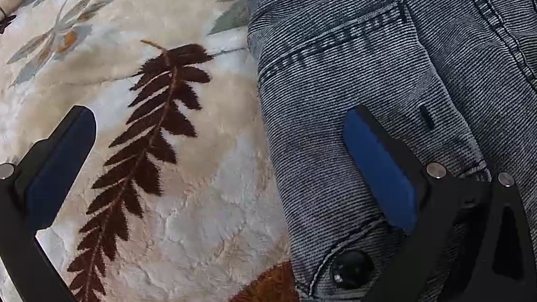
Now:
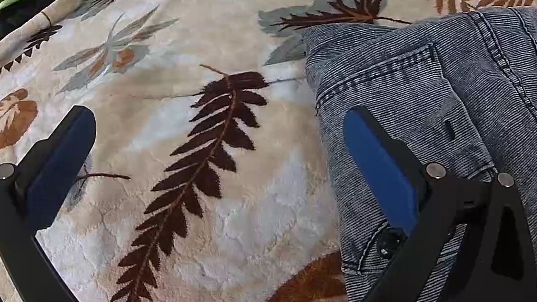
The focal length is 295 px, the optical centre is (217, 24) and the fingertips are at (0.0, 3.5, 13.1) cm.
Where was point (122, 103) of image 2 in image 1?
[61, 93]
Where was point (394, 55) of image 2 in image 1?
[352, 17]
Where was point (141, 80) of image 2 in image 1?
[79, 64]
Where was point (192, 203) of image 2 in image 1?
[131, 202]
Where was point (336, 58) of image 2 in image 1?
[279, 24]
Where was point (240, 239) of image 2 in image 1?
[184, 243]
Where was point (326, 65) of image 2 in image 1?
[267, 33]
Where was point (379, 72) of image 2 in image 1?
[333, 40]
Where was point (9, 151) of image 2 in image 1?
out of view
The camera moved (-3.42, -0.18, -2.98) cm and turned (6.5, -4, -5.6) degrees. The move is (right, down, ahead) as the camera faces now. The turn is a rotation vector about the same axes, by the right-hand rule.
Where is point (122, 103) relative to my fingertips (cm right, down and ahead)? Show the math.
Match in image 1: (61, 93)
Lens distortion: too large to triangulate
Estimated depth ~ 24.2 cm
Right of the camera ~ -8.3 cm
Down from the camera ~ 7.0 cm
Offset = (right, down, depth) - fingertips = (-8.3, 7.0, 24.2) - (0.0, 3.5, 13.1) = (-8.3, 3.5, 11.1) cm
Between the fingers? no
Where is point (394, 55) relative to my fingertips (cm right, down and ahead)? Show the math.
Match in image 1: (352, 17)
Lens distortion: too large to triangulate
Estimated depth ~ 15.4 cm
Right of the camera ~ 10.6 cm
Down from the camera ~ 1.9 cm
Offset = (right, down, depth) - fingertips = (10.6, 1.9, 15.4) - (0.0, 3.5, 13.1) = (10.6, -1.6, 2.3) cm
Between the fingers? no
